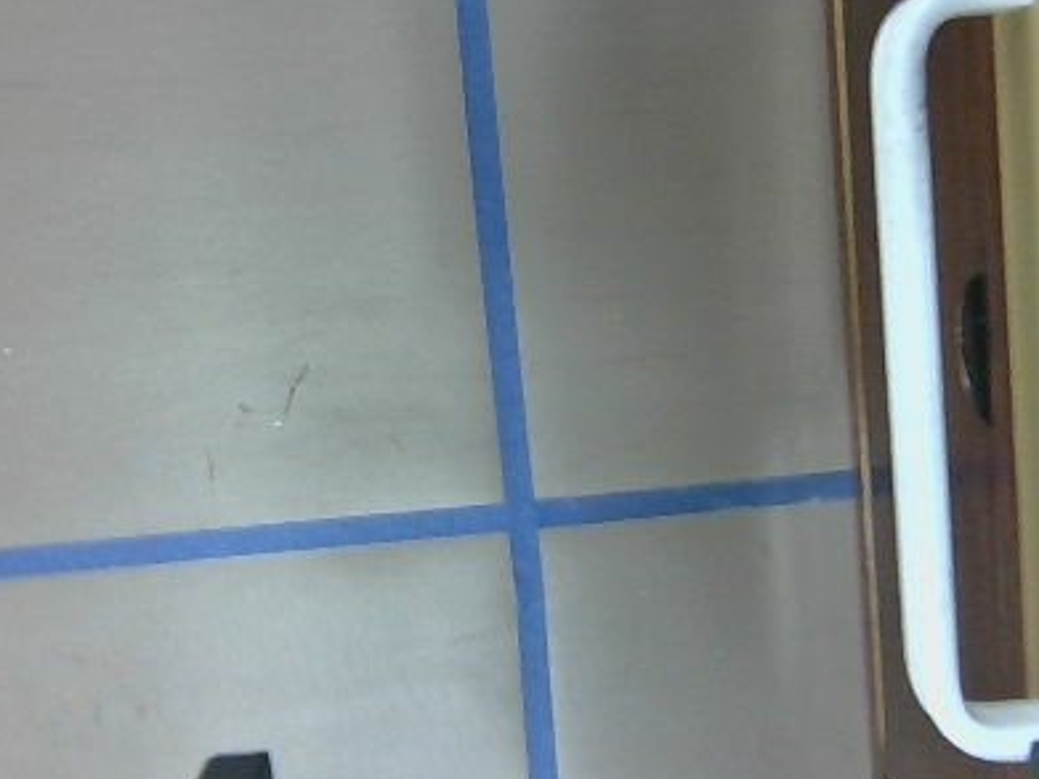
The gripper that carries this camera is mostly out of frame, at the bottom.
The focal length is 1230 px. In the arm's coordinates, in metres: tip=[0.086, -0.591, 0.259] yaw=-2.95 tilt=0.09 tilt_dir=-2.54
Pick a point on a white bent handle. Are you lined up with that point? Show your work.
White bent handle: at (997, 732)
Going straight down, the gripper lands at: (529, 441)
Error right in the picture ≈ 0.091 m
Error up in the picture ≈ -0.039 m
Picture right, in the arm's axes = (cos(yaw), sin(yaw)) = (cos(-2.95), sin(-2.95)) = (-0.982, -0.190)
Picture up, in the arm's axes = (-sin(yaw), cos(yaw)) = (0.190, -0.982)
Move = error right × picture right + error up × picture up = 0.091 × (-0.982, -0.190) + (-0.039) × (0.190, -0.982) = (-0.097, 0.021) m
Goal = tip + move = (0.086, -0.591) + (-0.097, 0.021) = (-0.011, -0.570) m
Distance to move = √((-0.097)² + 0.021²) = 0.099 m
Lined up (within 0.02 m)? 0.099 ≥ 0.02, so no
